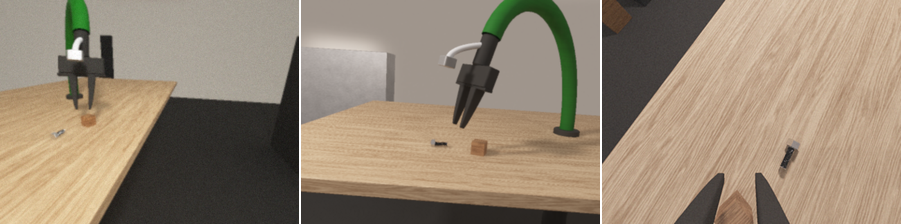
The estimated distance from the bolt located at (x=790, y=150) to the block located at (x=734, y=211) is 0.109 m.
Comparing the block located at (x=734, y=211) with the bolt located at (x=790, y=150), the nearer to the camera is the block.
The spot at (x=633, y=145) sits 0.194 m from the camera.
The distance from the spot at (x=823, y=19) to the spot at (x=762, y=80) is 0.183 m.
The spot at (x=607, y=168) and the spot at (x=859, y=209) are 0.382 m apart.
